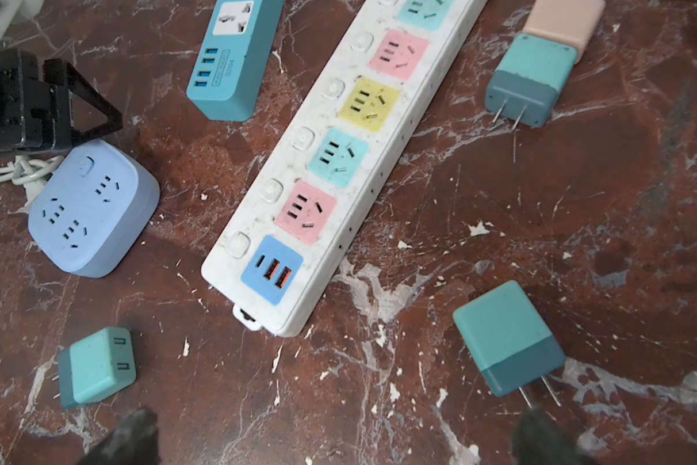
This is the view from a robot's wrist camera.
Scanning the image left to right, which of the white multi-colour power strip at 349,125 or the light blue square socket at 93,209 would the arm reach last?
The white multi-colour power strip
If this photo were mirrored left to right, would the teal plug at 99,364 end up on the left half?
No
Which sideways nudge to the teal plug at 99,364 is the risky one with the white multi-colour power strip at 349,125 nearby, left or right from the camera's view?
Right
